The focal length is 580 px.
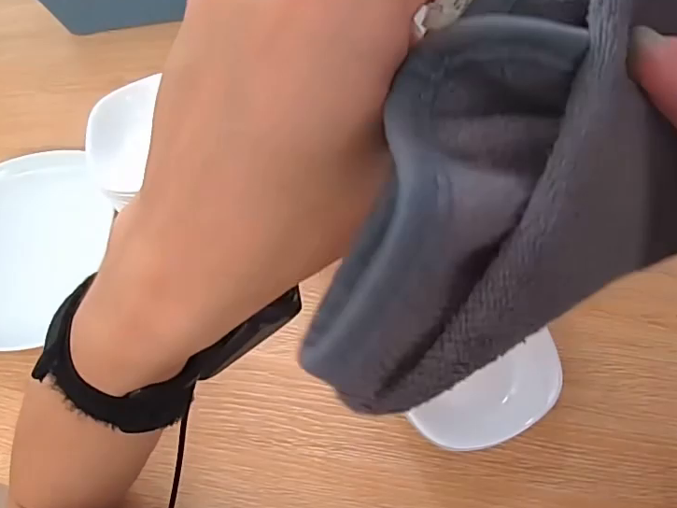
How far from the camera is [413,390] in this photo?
11.7cm

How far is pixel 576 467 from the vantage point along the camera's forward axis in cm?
32.7

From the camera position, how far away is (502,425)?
12.21 inches

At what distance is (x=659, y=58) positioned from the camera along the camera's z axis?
0.369 feet

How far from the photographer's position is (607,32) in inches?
4.12

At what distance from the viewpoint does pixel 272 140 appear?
0.118 meters

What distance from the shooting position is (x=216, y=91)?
0.119 meters

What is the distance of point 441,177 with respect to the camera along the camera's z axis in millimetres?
103
